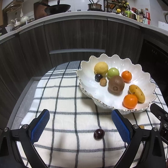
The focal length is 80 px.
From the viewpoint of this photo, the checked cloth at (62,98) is 25 cm away.
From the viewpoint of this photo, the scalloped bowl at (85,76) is 28 cm away.
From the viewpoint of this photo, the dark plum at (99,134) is 15 cm away.
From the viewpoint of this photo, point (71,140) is 15 cm away.
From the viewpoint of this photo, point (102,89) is 27 cm away.
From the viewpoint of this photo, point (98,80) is 29 cm away.
